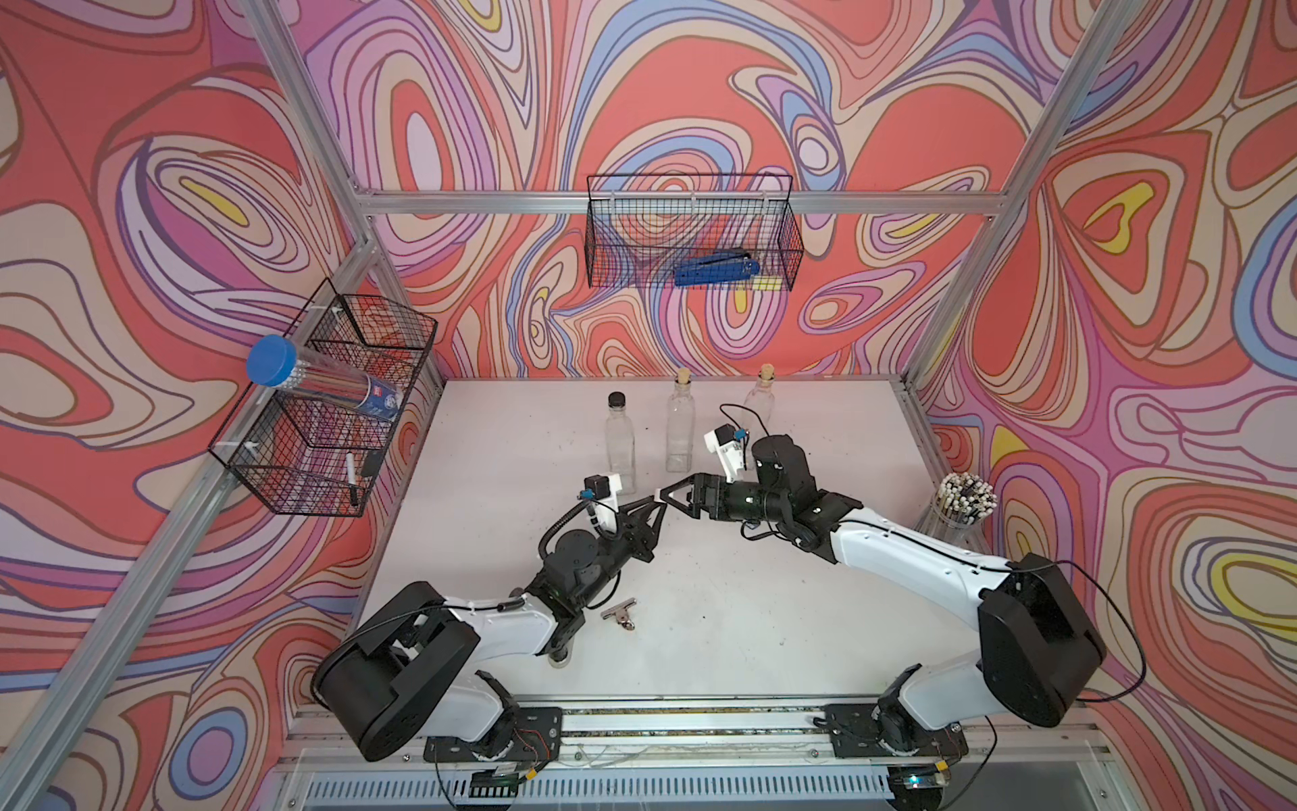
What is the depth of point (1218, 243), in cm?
58.0
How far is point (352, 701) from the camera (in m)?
0.427
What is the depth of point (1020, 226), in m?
0.907
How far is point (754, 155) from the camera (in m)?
0.878
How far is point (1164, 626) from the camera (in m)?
0.650
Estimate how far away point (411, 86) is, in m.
0.782
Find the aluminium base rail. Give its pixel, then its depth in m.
(757, 730), 0.764 m
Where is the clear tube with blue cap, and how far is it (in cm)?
(275, 360), 63.3 cm
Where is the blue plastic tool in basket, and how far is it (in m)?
(733, 267), 0.916 m
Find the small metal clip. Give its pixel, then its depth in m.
(620, 611), 0.870 m
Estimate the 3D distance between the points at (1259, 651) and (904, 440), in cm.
62.2
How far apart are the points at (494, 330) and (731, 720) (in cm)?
92.9
